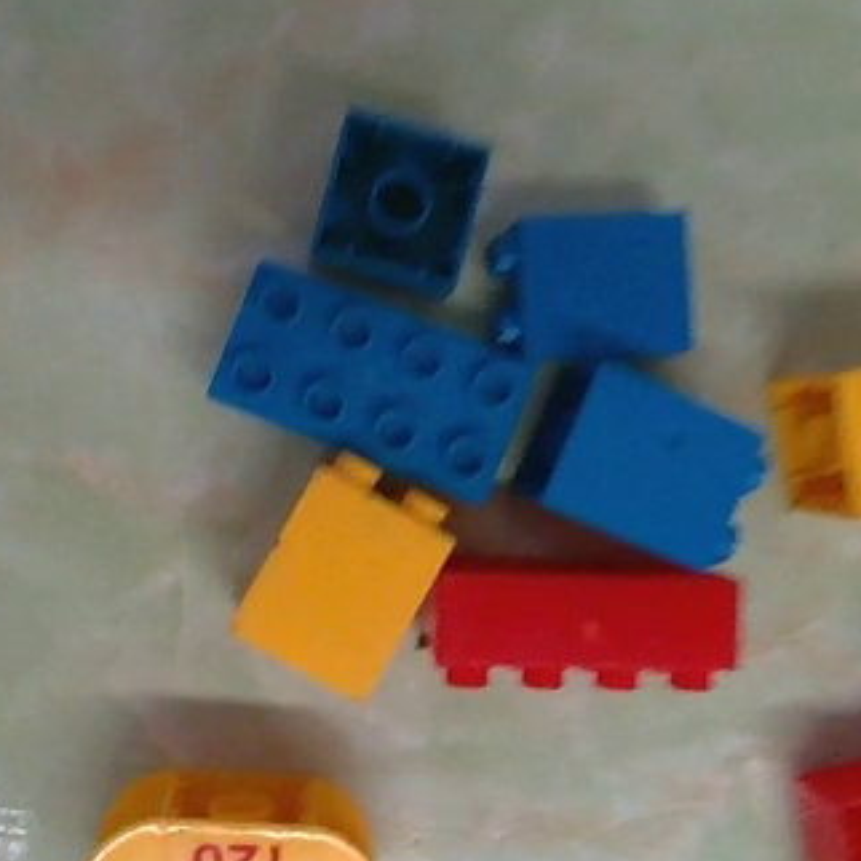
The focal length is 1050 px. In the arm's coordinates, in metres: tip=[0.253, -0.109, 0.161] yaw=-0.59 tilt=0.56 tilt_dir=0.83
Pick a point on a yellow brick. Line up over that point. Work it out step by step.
Yellow brick: at (346, 570)
Where the gripper would land: (312, 588)
Error right in the picture ≈ 0.007 m
Error up in the picture ≈ 0.004 m
Picture right, in the arm's axes = (cos(yaw), sin(yaw)) = (cos(-0.59), sin(-0.59)) = (0.831, -0.556)
Picture up, in the arm's axes = (-sin(yaw), cos(yaw)) = (0.556, 0.831)
Move = error right · picture right + error up · picture up = 0.007 · (0.831, -0.556) + 0.004 · (0.556, 0.831) = (0.008, -0.001) m
New position = tip + move = (0.253, -0.109) + (0.008, -0.001) = (0.261, -0.110) m
Length of the move = √(0.008² + (-0.001)²) = 0.008 m
Lined up to begin with (within 0.02 m)? 0.008 < 0.02, so yes
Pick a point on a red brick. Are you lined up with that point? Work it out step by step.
Red brick: at (589, 624)
Where the gripper would land: (312, 588)
Error right in the picture ≈ 0.058 m
Error up in the picture ≈ -0.007 m
Picture right, in the arm's axes = (cos(yaw), sin(yaw)) = (cos(-0.59), sin(-0.59)) = (0.831, -0.556)
Picture up, in the arm's axes = (-sin(yaw), cos(yaw)) = (0.556, 0.831)
Move = error right · picture right + error up · picture up = 0.058 · (0.831, -0.556) + (-0.007) · (0.556, 0.831) = (0.044, -0.038) m
New position = tip + move = (0.253, -0.109) + (0.044, -0.038) = (0.297, -0.147) m
Length of the move = √(0.044² + (-0.038)²) = 0.058 m
Lined up (within 0.02 m)? 0.058 ≥ 0.02, so no
